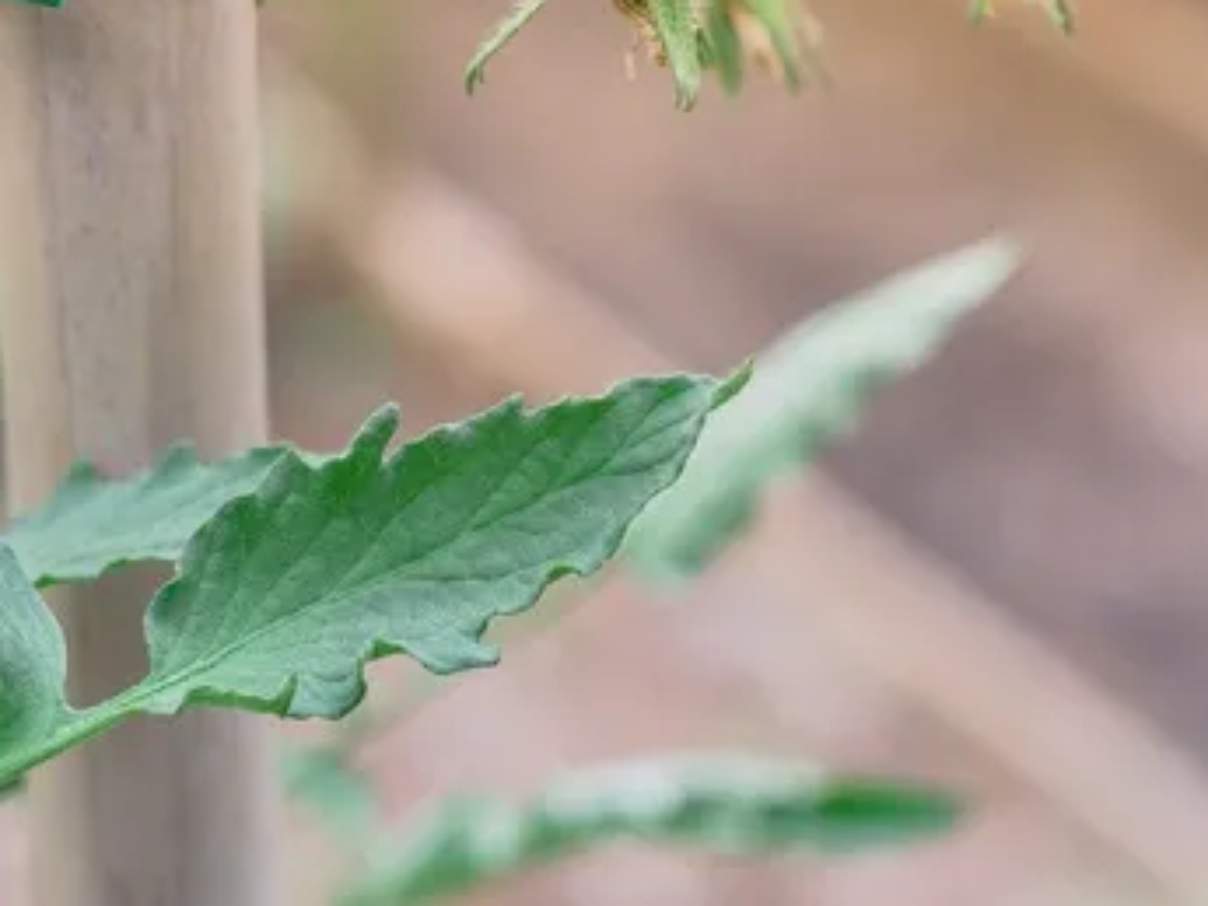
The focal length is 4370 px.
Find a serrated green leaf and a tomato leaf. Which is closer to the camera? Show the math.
Serrated green leaf: pixel (295, 575), depth ~ 33.9 cm
Tomato leaf: pixel (810, 400), depth ~ 43.6 cm
Compare the depths: 33.9 < 43.6
Closer: serrated green leaf
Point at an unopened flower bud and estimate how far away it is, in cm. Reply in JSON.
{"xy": [754, 8], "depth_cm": 39.1}
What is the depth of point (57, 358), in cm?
38.0
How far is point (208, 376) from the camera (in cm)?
38.2
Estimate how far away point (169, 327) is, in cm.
37.7
